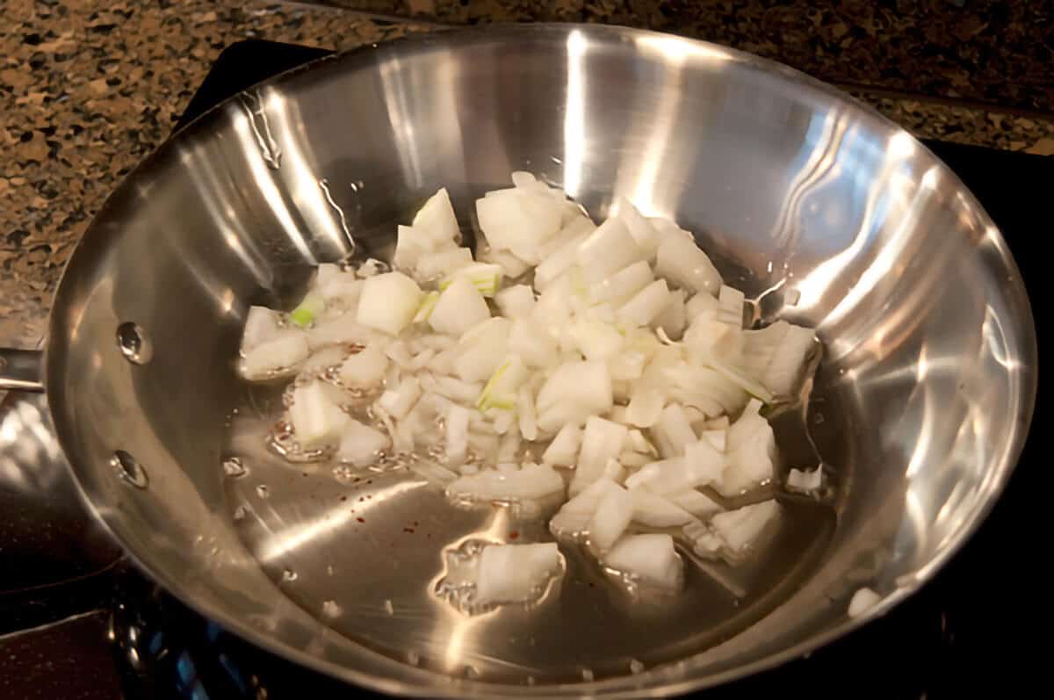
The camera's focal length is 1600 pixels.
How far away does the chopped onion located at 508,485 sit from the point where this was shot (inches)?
15.8
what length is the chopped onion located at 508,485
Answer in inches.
1.2
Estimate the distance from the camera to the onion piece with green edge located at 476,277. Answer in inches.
17.6
